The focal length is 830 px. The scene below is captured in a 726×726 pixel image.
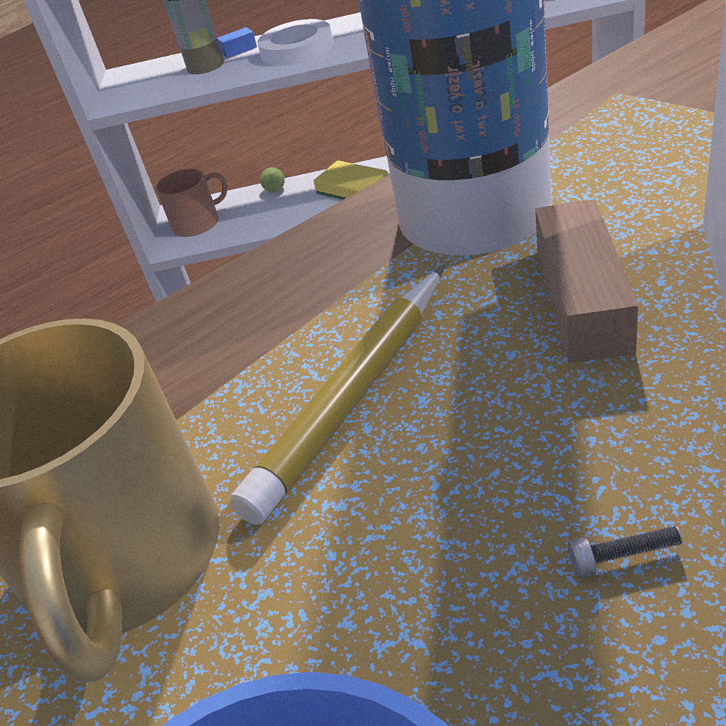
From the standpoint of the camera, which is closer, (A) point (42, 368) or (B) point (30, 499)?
(B) point (30, 499)

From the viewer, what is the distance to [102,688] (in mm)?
254

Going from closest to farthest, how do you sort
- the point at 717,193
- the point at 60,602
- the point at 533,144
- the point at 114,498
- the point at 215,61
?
the point at 60,602 → the point at 114,498 → the point at 717,193 → the point at 533,144 → the point at 215,61

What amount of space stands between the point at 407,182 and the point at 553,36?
236.4 centimetres

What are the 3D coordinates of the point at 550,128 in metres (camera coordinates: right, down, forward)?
(0.105, -0.131, 0.463)

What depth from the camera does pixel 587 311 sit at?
30.6 centimetres

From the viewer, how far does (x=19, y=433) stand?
286 mm

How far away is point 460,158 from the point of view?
35.3 centimetres

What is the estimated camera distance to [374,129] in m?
2.251

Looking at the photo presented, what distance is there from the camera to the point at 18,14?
140.26 inches

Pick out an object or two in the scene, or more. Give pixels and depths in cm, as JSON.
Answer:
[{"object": "mug", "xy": [94, 491], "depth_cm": 23.1}, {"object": "bolt", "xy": [618, 548], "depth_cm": 24.8}]

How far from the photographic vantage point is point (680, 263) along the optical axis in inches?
13.93

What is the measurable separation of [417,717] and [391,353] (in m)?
0.209

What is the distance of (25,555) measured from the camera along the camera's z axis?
21.1cm

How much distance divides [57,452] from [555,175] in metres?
0.275

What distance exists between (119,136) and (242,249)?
276 mm

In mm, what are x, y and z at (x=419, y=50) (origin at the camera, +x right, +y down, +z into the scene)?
(22, -123, 325)

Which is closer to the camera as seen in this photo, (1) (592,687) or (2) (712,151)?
(1) (592,687)
